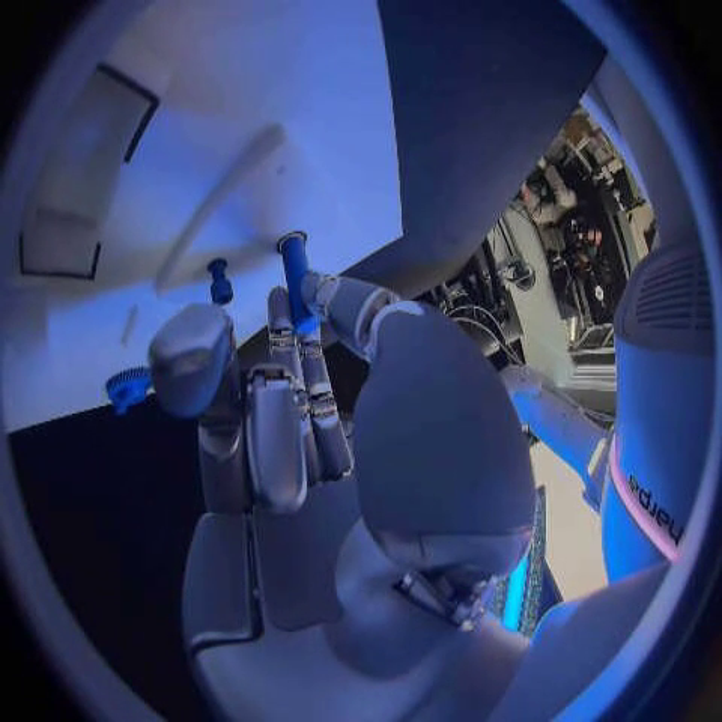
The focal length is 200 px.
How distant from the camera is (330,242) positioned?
0.156 meters

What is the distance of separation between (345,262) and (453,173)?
12.6cm

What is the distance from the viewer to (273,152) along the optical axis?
0.067 m

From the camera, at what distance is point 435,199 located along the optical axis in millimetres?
165

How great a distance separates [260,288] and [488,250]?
612 mm

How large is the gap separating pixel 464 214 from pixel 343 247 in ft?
0.548

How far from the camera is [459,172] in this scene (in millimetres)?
136

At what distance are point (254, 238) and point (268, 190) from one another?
0.096ft

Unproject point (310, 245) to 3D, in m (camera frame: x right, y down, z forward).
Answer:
(-0.035, -0.070, 0.145)

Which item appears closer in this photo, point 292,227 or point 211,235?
point 211,235

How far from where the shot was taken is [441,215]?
0.199 meters

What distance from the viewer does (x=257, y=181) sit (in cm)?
7.5

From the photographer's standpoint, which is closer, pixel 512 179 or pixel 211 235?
pixel 211 235

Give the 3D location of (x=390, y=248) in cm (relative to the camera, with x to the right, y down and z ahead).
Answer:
(4.1, -10.7, 22.9)

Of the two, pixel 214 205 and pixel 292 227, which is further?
pixel 292 227

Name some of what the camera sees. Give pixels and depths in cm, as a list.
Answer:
- peg [294, 274]: 11.7 cm

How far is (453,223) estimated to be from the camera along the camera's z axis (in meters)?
0.226

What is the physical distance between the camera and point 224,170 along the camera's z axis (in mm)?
62
